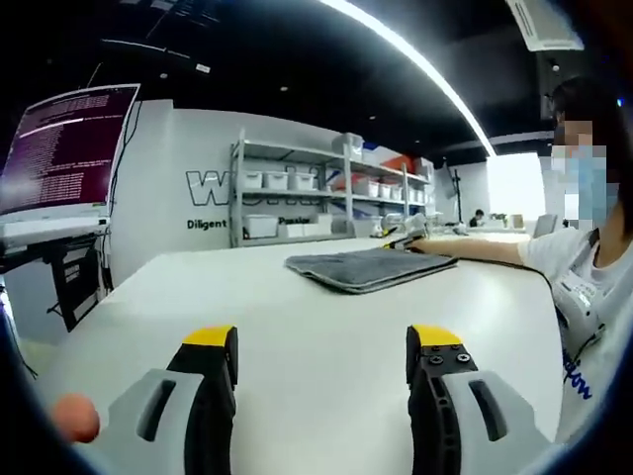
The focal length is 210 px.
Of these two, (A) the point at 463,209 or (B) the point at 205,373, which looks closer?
(B) the point at 205,373

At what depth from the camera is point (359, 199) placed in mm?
3344

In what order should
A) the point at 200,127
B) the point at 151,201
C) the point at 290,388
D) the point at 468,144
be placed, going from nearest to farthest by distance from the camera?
the point at 290,388 → the point at 151,201 → the point at 200,127 → the point at 468,144

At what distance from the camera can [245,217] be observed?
2.401m

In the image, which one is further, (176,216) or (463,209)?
(463,209)

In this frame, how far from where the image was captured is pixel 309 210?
3.282 meters

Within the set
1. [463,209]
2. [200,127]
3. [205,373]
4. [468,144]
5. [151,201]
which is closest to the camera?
[205,373]

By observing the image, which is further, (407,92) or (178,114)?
(407,92)

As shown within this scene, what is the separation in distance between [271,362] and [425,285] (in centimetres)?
29.8

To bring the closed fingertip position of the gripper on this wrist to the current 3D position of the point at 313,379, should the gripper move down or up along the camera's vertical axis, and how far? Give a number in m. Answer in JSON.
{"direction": "down", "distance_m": 0.058}

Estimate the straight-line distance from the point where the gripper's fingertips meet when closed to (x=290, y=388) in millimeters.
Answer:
62

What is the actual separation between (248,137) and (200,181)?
0.967m

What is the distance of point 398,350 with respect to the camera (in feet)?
0.531

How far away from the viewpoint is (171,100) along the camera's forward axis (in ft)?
5.987

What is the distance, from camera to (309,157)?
2912mm

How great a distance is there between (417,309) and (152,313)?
14.59 inches

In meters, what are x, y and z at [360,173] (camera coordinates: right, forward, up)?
(0.780, 3.891, 1.223)

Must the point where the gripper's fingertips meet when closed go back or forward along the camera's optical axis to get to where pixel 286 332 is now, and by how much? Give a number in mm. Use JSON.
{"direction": "forward", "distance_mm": 86}

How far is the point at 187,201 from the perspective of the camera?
7.336ft

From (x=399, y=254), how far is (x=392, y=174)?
12.299ft

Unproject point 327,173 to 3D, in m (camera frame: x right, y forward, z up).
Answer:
(0.129, 3.451, 1.071)

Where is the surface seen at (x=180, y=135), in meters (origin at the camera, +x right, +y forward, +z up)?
(-1.843, 2.070, 1.341)

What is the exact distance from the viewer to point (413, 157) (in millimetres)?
5141

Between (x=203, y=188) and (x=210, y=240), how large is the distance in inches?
27.02

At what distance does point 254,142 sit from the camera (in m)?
2.126

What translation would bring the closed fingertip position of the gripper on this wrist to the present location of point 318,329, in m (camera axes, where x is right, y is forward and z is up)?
(0.001, 0.093, -0.052)

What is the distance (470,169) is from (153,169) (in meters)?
7.212
